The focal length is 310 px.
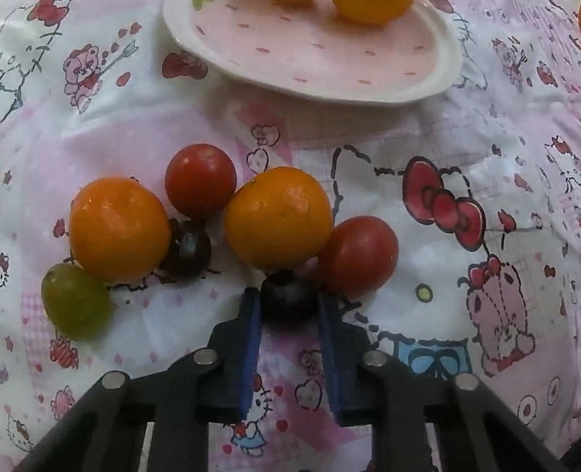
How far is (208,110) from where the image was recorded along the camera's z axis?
142 mm

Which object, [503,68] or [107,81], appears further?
[503,68]

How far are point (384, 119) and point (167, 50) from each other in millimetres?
131

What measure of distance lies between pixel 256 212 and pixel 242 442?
0.303ft

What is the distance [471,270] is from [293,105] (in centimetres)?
12.7

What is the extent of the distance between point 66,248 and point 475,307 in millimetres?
197

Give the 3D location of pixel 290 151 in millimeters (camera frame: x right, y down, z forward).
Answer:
(0, -41, 147)

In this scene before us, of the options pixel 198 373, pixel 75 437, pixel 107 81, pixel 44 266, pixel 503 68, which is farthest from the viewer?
pixel 503 68

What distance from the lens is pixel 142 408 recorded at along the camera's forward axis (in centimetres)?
6.3

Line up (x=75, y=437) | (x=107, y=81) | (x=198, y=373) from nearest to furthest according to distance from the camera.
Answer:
(x=75, y=437) < (x=198, y=373) < (x=107, y=81)

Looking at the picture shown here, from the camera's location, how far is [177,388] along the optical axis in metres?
0.07

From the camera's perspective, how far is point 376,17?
0.17m

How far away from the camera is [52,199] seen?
0.11 meters

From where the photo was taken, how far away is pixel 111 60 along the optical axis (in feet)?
0.44

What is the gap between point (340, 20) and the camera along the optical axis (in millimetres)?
179

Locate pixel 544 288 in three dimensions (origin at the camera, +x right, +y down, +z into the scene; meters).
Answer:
(0.147, 0.033, 0.130)

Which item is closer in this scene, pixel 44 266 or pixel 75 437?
pixel 75 437

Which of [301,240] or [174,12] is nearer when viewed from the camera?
[301,240]

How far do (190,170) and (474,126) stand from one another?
16.7cm

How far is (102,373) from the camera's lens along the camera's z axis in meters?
0.10

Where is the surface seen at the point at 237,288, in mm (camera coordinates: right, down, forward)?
(-22, 22, 126)

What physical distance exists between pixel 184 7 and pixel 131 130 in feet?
0.30

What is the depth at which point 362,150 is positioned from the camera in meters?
0.15
